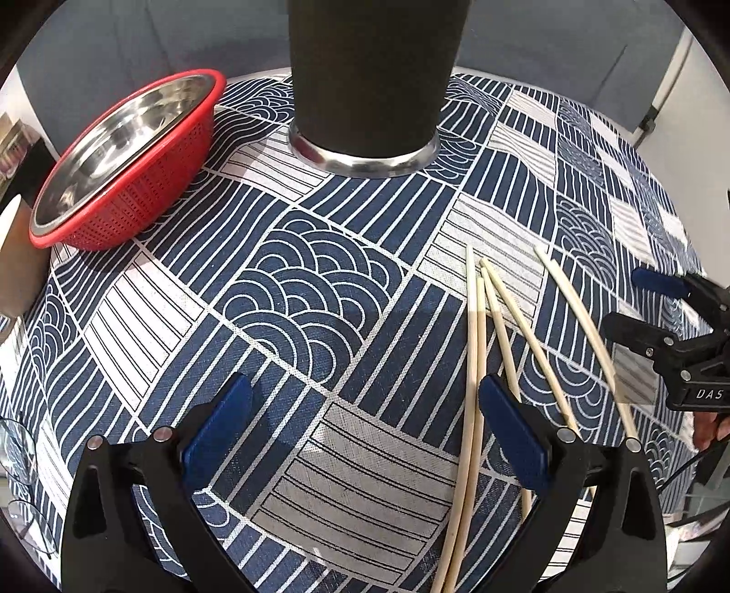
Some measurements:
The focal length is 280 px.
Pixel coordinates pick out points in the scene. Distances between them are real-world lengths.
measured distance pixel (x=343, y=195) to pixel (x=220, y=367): 119 mm
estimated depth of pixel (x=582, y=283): 152 mm
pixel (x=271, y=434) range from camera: 107 mm
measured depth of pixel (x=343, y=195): 163 mm
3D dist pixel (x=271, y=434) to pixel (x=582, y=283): 208 mm
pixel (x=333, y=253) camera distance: 144 mm
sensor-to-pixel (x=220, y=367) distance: 116 mm
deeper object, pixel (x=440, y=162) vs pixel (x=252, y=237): Pixel (x=440, y=162)
